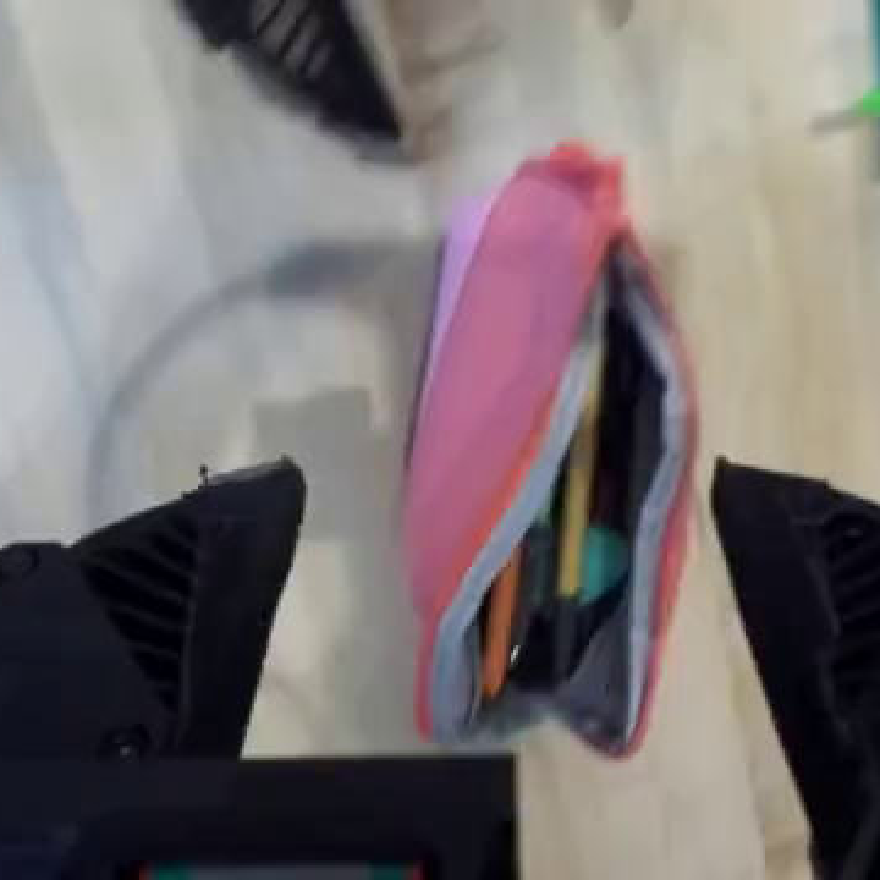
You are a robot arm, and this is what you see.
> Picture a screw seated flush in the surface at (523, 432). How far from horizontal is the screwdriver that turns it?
around 31°
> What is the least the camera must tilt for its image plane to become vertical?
around 77°
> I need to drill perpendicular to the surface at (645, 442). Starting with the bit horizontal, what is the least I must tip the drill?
around 4°
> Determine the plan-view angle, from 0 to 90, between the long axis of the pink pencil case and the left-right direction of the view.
around 89°
